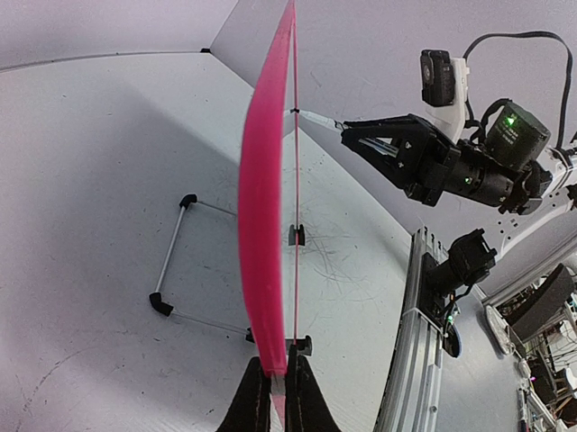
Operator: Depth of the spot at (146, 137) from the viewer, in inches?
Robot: 15.6 in
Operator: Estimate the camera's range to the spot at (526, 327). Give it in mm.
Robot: 812 mm
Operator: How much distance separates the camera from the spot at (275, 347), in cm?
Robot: 6.9 cm
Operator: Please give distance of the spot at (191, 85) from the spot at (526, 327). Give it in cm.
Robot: 129.0 cm
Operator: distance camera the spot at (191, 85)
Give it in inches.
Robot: 22.2 in
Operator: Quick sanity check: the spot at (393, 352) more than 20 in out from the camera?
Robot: No
